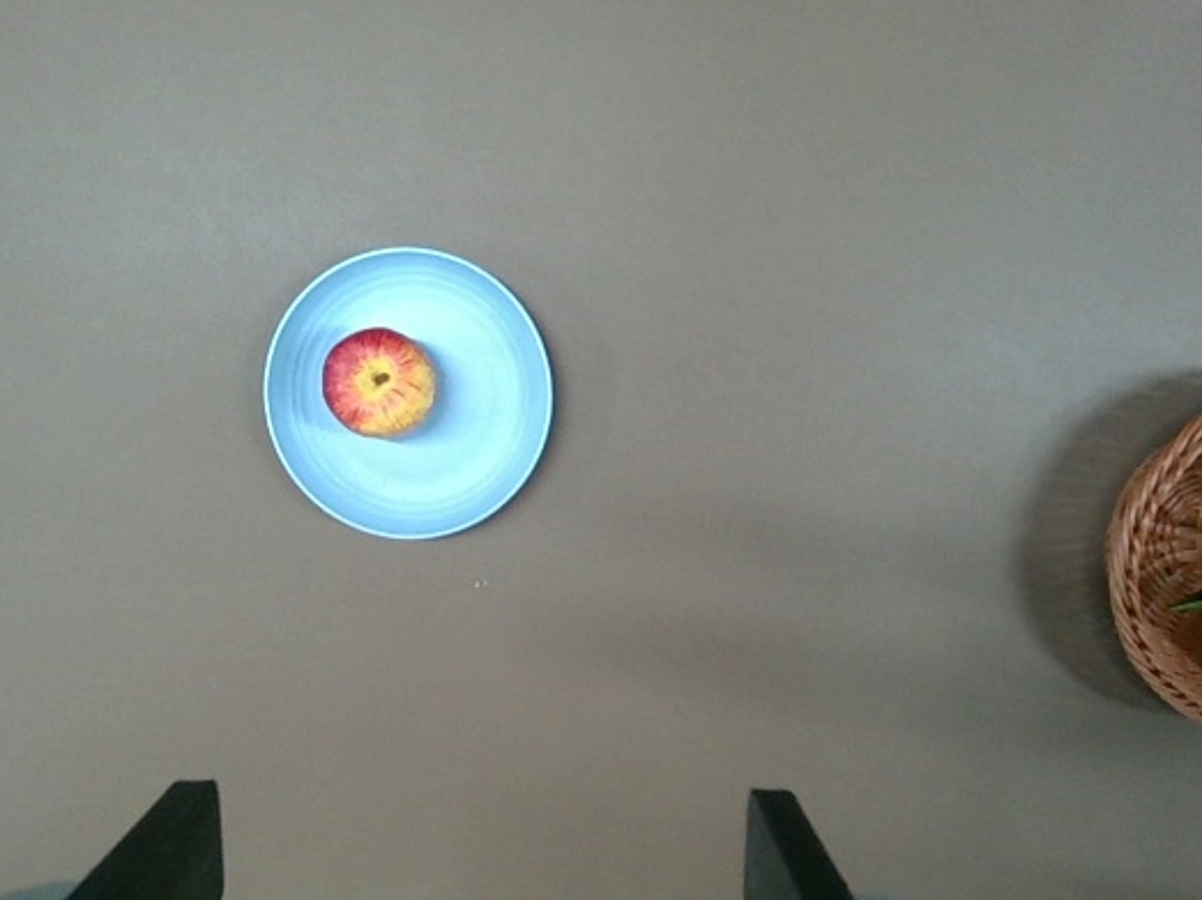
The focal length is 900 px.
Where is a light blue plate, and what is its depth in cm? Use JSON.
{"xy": [424, 484], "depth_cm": 64.1}
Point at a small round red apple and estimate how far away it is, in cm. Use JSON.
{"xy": [378, 369], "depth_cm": 57.5}
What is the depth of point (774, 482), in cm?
64.1
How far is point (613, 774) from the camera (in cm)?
67.8
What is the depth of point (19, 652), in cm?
68.1
